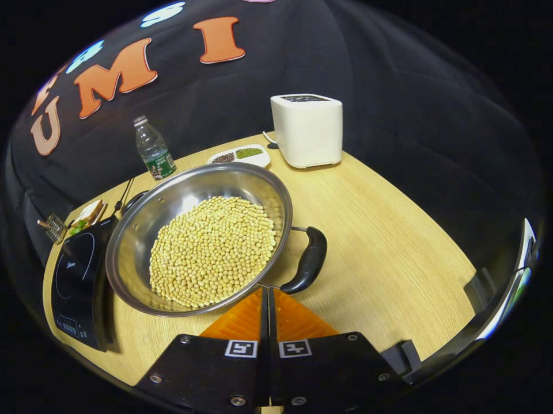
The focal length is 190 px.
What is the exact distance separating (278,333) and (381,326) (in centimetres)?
14.0

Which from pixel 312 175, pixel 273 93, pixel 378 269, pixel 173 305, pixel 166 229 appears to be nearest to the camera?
pixel 173 305

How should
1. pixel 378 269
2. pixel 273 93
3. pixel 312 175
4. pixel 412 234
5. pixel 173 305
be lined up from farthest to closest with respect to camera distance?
pixel 273 93
pixel 312 175
pixel 412 234
pixel 378 269
pixel 173 305

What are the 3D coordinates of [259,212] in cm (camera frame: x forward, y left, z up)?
(26.4, 2.4, -0.9)

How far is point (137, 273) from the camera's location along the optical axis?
0.191 m

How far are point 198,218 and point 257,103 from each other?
1.823ft

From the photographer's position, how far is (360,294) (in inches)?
6.63

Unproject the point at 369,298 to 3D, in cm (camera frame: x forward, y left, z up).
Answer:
(16.3, -10.6, -11.4)

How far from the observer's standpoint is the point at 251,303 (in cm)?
11.1

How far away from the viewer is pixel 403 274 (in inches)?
6.92

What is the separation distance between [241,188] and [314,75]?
0.644 meters

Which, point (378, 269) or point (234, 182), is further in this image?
point (234, 182)

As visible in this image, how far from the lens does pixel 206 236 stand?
0.815 ft

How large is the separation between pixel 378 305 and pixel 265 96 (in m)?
0.738

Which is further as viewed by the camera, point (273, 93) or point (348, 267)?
point (273, 93)

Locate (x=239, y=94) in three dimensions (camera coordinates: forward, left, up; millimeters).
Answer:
(536, 125, 460)

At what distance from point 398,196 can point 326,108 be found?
0.219 m

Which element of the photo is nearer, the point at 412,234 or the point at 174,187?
the point at 412,234

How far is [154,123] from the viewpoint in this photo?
1.585ft

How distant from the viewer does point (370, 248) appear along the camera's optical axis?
214mm

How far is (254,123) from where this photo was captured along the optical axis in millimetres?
632

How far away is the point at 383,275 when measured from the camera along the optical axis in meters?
0.181

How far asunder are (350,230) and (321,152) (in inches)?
7.33
